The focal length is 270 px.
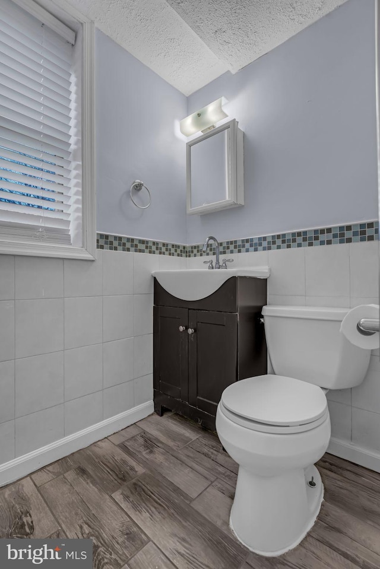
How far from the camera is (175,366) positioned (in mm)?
1659

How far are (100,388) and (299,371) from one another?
108 centimetres

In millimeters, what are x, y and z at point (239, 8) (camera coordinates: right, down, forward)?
(257, -1436, 1397)

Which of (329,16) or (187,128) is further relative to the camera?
(187,128)

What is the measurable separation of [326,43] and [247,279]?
1.32 m

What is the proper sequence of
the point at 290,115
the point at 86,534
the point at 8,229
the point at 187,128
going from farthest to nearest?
the point at 187,128
the point at 290,115
the point at 8,229
the point at 86,534

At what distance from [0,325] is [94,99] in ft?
4.28

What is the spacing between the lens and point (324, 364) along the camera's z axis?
4.00 feet

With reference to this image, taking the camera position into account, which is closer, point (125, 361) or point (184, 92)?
point (125, 361)

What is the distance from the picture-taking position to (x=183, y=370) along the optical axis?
1.61 metres

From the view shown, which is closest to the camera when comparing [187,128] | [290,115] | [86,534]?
[86,534]

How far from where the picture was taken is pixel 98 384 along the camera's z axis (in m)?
1.53

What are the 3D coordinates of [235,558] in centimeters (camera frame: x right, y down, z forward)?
(14, 87, 86)

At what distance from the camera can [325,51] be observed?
1.43 metres

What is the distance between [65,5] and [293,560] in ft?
8.50

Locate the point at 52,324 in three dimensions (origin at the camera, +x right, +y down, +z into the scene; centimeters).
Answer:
(-69, 20, 135)

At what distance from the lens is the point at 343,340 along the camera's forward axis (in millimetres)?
1172

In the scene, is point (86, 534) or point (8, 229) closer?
point (86, 534)

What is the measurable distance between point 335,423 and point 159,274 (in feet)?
4.17

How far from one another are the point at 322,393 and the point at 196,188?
5.12ft

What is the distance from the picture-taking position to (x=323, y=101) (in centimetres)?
143

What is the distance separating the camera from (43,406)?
4.33 feet

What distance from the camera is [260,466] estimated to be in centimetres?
86
